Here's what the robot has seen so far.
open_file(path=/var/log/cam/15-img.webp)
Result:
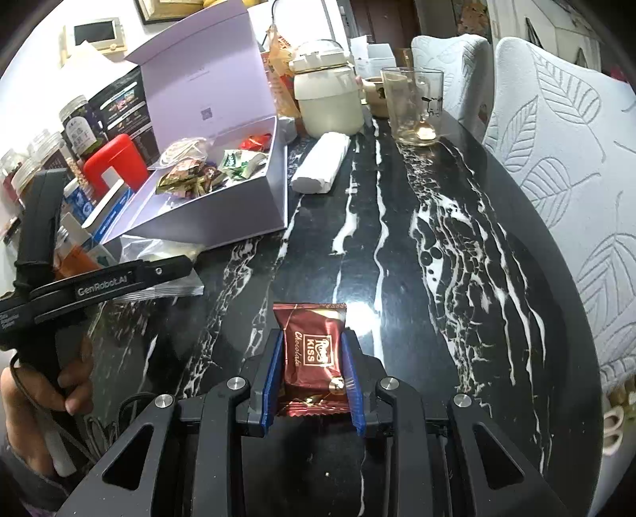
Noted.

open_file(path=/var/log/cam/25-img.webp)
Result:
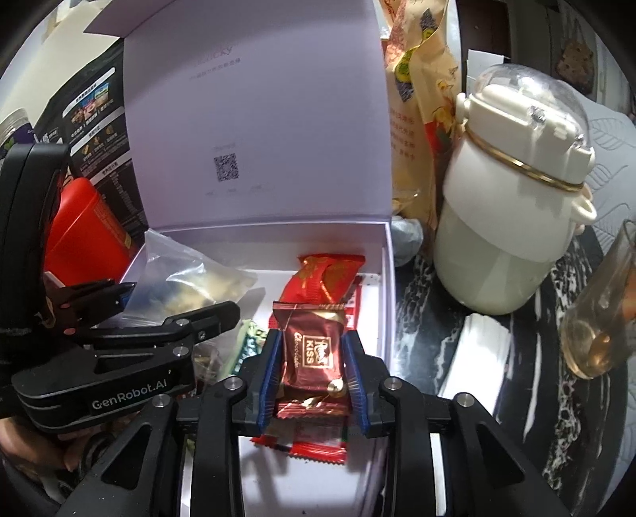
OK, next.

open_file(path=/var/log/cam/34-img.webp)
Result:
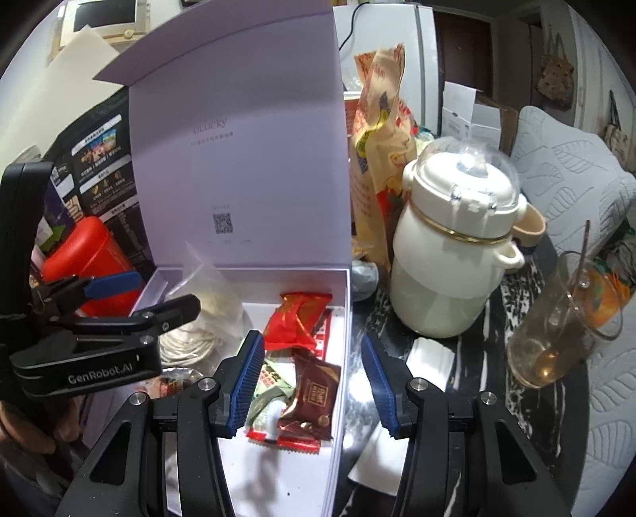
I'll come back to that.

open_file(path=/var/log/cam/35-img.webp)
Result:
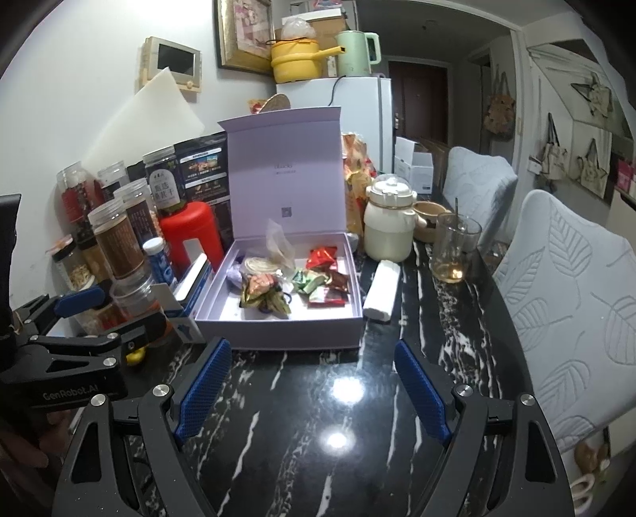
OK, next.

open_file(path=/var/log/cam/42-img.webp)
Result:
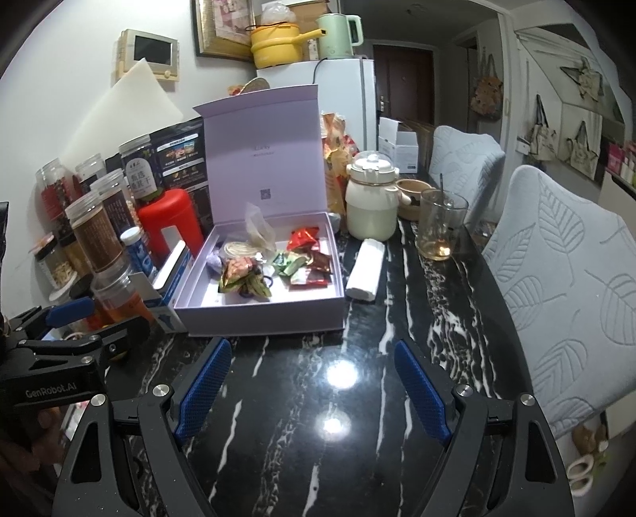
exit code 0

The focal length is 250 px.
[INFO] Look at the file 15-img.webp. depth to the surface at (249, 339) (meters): 0.162
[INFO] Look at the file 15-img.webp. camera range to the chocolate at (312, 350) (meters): 0.109
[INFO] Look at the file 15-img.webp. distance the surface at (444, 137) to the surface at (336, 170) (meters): 0.201
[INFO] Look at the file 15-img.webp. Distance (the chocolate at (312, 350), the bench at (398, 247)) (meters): 0.114
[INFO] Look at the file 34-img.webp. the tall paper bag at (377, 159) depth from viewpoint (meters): 0.157
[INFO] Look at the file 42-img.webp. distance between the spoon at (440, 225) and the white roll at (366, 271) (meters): 0.148
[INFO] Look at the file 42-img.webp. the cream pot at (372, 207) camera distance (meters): 0.395
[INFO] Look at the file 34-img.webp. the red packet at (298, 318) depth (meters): 0.197
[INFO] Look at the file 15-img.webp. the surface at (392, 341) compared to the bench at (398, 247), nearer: surface at (392, 341)
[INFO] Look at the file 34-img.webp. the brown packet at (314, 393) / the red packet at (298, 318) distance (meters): 0.063
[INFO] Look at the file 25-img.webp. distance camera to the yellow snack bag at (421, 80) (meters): 0.094
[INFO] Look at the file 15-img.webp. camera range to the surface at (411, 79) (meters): 0.210
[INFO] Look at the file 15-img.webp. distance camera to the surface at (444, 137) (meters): 0.294
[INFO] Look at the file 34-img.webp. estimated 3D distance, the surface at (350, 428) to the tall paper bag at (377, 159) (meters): 0.206
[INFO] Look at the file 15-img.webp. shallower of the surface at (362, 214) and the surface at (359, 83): surface at (362, 214)
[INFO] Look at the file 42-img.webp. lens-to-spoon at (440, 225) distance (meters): 0.356
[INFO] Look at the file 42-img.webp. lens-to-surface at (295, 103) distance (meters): 0.375
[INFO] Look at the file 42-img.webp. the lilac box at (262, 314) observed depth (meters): 0.288
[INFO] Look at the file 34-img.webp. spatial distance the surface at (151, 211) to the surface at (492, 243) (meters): 0.302
